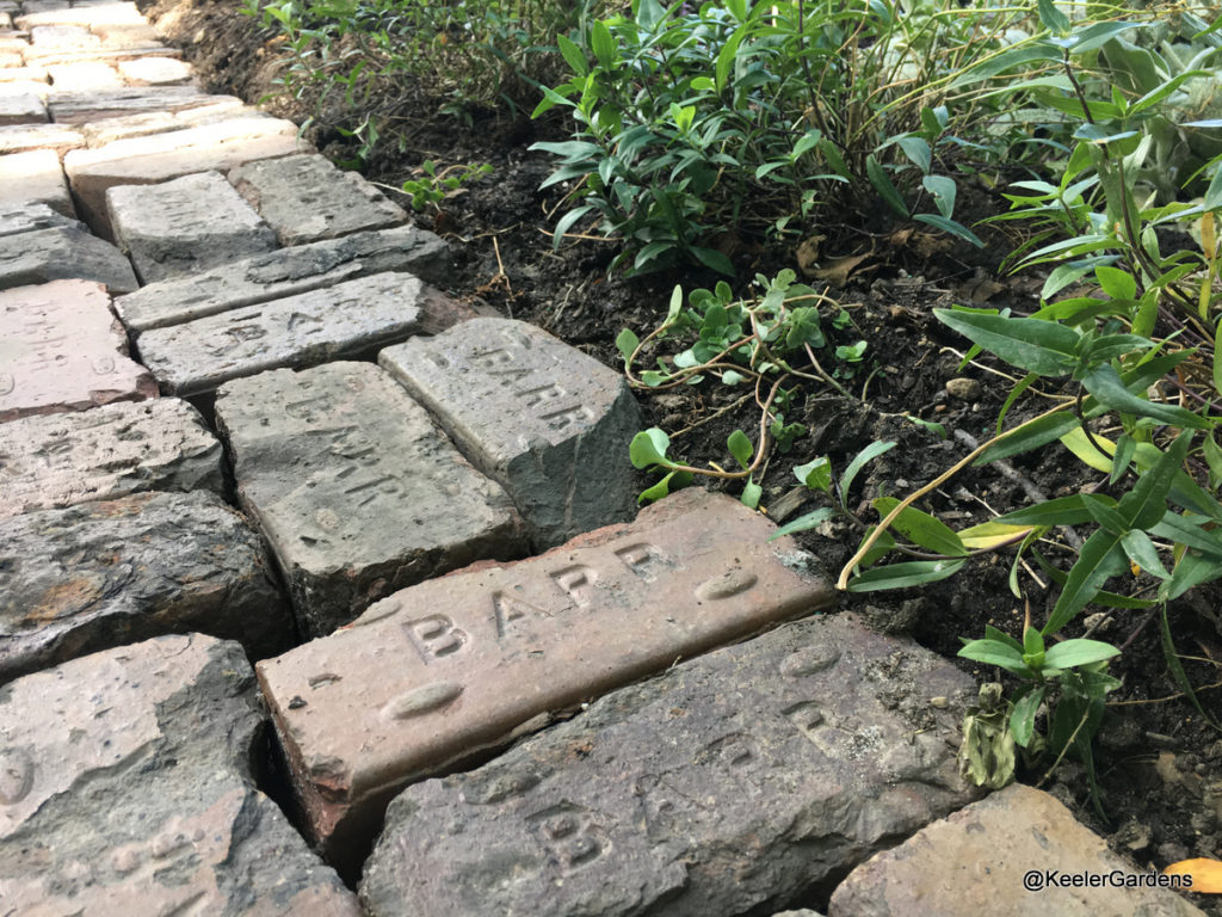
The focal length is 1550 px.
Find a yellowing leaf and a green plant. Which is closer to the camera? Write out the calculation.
Yellowing leaf: pixel (993, 536), depth ≈ 66.8 cm
Green plant: pixel (442, 183), depth ≈ 121.0 cm
Comparison: 66.8 < 121.0
Answer: yellowing leaf
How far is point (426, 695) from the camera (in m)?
0.66
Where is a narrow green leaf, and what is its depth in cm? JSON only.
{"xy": [905, 574], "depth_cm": 67.4}
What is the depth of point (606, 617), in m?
0.70
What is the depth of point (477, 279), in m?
1.11
